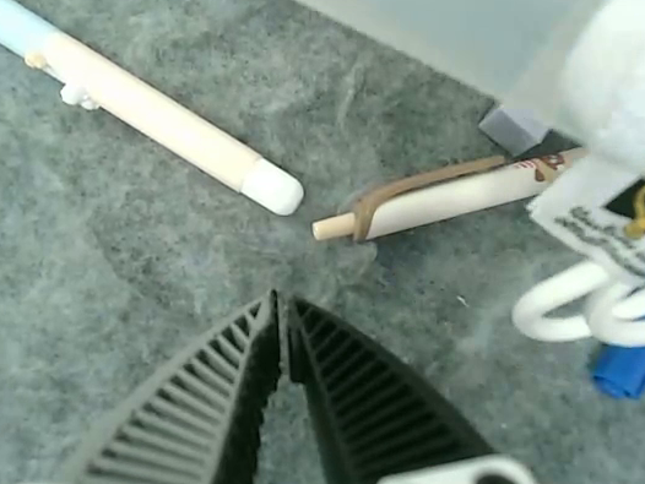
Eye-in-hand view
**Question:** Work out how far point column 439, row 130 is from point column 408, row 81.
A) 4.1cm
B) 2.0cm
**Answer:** B) 2.0cm

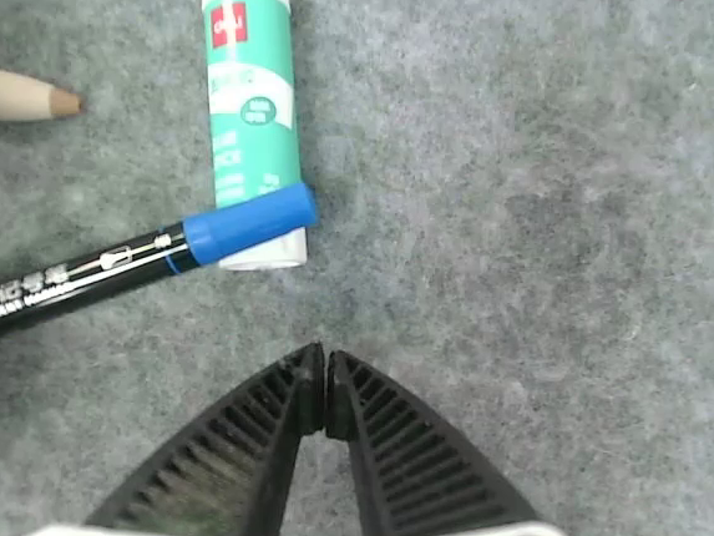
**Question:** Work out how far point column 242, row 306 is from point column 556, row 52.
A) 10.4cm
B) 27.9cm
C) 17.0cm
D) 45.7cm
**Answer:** A) 10.4cm

